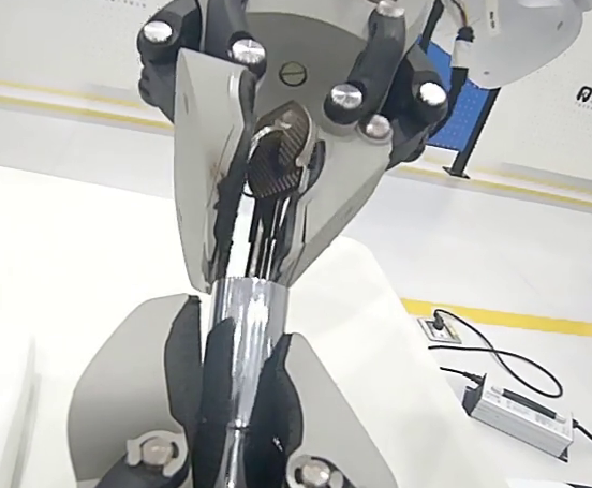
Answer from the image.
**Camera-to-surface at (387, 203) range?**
2.8 m

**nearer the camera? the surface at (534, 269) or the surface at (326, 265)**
the surface at (326, 265)

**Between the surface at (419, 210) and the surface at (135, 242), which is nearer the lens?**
the surface at (135, 242)

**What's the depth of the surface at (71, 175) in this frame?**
2.1 m

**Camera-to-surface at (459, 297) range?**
2.0 m

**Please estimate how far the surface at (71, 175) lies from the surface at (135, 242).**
1.8 m

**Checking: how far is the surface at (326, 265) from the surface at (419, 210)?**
2.2 m

